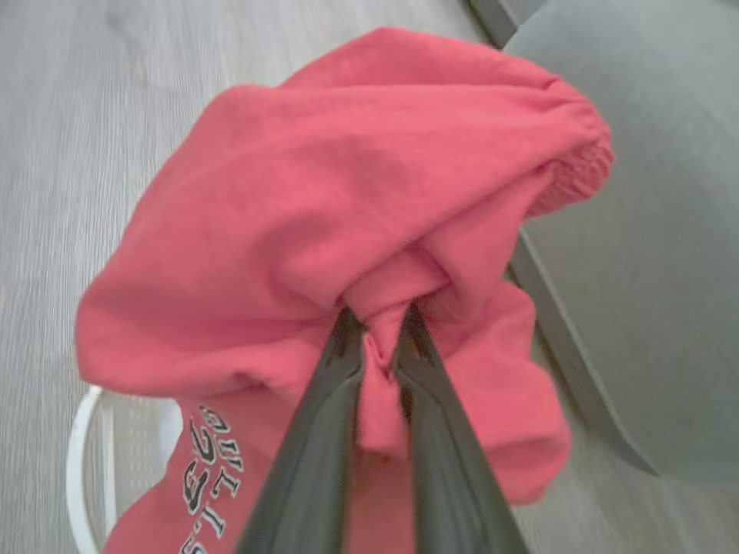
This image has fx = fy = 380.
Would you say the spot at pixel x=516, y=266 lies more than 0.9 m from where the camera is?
No.
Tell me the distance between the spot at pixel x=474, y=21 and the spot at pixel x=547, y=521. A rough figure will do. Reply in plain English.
The distance from the spot at pixel x=474, y=21 to the spot at pixel x=547, y=521 is 1.05 m.
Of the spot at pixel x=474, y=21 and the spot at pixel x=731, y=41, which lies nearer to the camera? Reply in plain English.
Of the spot at pixel x=474, y=21 and the spot at pixel x=731, y=41, the camera is closer to the spot at pixel x=731, y=41.
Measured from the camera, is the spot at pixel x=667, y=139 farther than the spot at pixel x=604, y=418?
No.
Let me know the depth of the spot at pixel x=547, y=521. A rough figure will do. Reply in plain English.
From the look of it, the spot at pixel x=547, y=521 is 0.45 m from the camera.
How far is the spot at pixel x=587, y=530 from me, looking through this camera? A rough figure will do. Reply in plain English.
The spot at pixel x=587, y=530 sits 0.45 m from the camera.
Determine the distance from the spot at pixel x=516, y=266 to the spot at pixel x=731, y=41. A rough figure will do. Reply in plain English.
The direct distance between the spot at pixel x=516, y=266 and the spot at pixel x=731, y=41 works out to 0.35 m.
